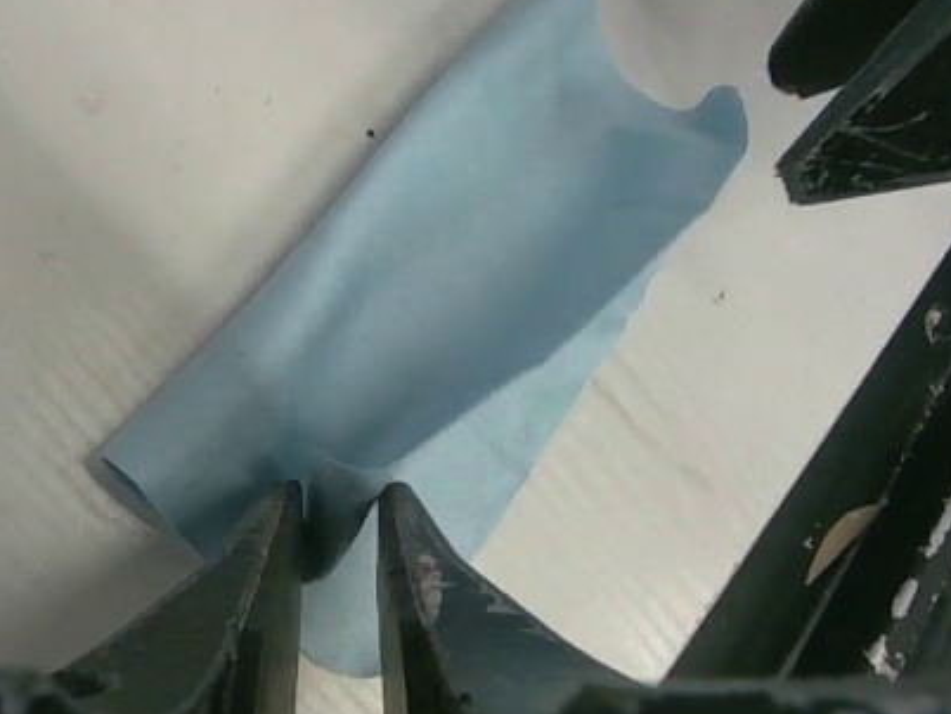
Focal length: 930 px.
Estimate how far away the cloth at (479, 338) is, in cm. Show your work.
Real size ≈ 6.1 cm
Edges: (327, 210), (566, 411)
Size in pixels = sqrt((566 - 327)^2 + (411 - 210)^2) = 312 px
Depth = focal length * real size / size in pixels = 930 * 6.1 / 312 = 18.2 cm
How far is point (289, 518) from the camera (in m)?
0.127
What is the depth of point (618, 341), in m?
0.192
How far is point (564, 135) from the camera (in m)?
0.192
